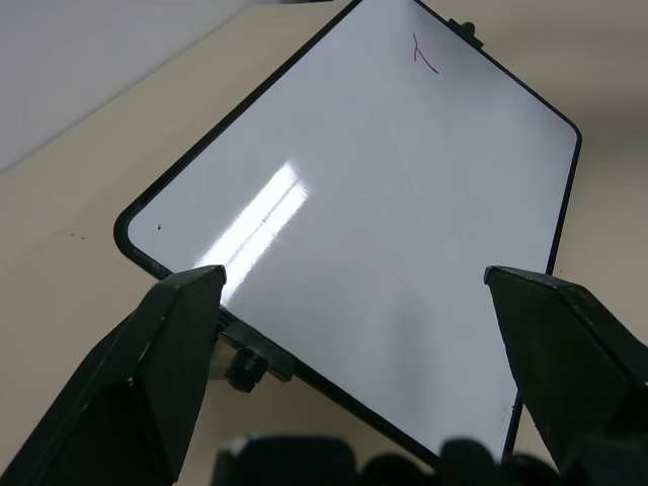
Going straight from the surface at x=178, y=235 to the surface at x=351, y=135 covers 109 millimetres.
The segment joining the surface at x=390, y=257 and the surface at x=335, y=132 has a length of 74 millimetres.
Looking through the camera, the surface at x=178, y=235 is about 162 millimetres away.
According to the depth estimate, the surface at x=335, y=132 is 216 millimetres from the camera.
